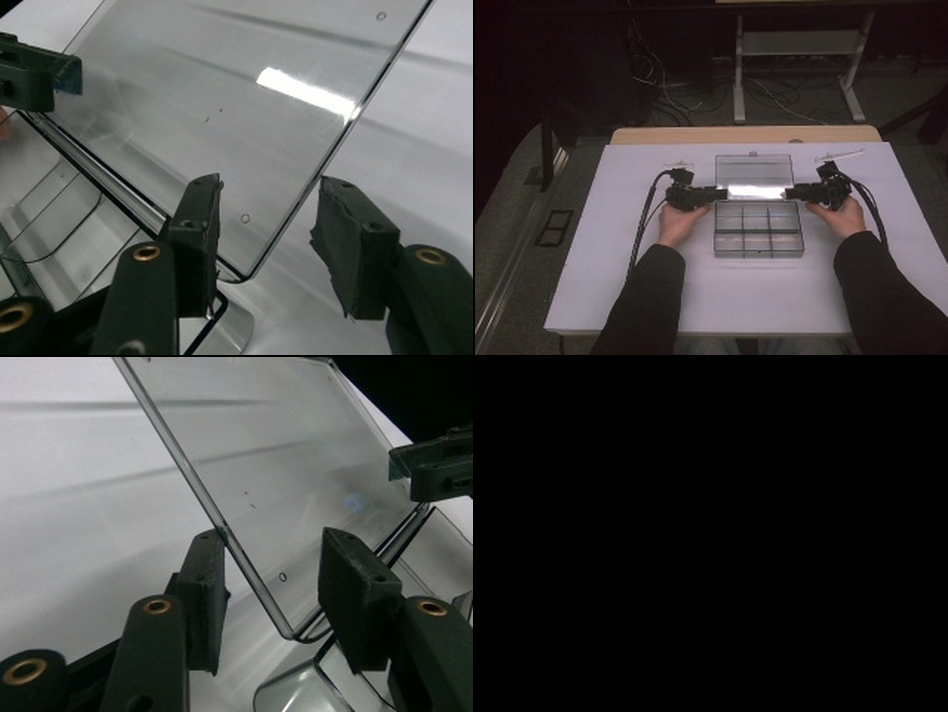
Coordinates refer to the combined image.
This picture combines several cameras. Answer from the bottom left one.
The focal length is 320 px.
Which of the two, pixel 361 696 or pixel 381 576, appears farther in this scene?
pixel 361 696

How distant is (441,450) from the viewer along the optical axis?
0.221 meters

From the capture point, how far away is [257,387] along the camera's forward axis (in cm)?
29.9

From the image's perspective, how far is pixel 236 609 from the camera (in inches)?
5.66

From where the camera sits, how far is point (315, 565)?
185mm

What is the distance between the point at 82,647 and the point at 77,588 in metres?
0.022

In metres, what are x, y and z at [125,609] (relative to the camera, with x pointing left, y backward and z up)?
(0.041, -0.120, -0.028)

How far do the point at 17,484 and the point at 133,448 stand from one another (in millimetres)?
61

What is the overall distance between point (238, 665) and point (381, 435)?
14.83 inches

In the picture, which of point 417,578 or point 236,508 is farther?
point 417,578

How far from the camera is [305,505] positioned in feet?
0.716

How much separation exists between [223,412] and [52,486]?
0.140 meters

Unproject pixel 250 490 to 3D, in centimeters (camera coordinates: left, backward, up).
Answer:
(-0.9, -19.9, 2.7)

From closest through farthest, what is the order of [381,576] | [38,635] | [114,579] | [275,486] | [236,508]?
[381,576]
[38,635]
[114,579]
[236,508]
[275,486]

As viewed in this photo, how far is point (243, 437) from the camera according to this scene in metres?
0.231

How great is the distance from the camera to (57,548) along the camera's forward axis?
0.122 metres

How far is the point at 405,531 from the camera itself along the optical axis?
0.173 m
